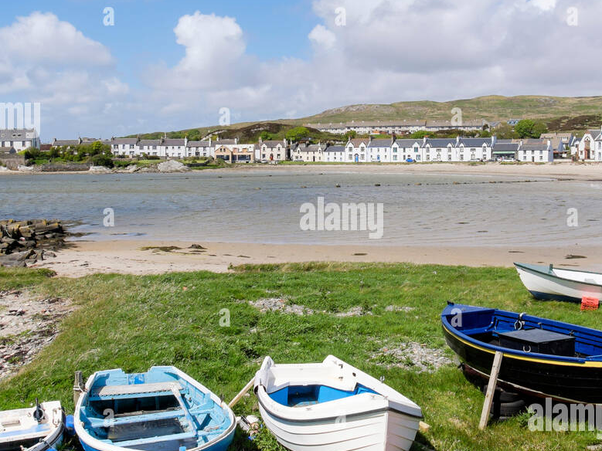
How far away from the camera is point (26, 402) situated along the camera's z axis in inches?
437

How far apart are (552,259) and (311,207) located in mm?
33606

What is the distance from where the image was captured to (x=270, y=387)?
31.3ft

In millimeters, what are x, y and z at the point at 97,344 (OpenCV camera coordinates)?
(-4633, 2746, 14243)

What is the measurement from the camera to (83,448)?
343 inches

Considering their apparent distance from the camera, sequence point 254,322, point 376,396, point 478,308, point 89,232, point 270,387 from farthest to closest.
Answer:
point 89,232, point 254,322, point 478,308, point 270,387, point 376,396

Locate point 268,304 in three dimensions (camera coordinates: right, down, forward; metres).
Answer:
(-0.93, 2.30, 17.72)

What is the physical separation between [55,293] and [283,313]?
28.6ft

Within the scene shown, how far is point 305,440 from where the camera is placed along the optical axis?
26.7ft

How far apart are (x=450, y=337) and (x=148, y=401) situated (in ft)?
19.4

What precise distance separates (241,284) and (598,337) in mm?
12188

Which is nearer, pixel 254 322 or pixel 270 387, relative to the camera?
pixel 270 387

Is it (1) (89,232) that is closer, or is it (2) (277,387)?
(2) (277,387)

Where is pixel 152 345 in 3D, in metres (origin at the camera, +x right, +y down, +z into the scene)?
(-3.26, 2.66, 13.66)

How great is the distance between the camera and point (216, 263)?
96.8 ft

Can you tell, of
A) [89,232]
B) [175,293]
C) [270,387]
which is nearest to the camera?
[270,387]

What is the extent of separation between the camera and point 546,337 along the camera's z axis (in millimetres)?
10971

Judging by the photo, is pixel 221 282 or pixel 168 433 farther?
pixel 221 282

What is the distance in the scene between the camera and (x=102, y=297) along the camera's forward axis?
63.4 feet

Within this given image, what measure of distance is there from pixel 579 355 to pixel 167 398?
7587 mm

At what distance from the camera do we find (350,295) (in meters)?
19.0

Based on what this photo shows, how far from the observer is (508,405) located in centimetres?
1035

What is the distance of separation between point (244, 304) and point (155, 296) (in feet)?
10.2
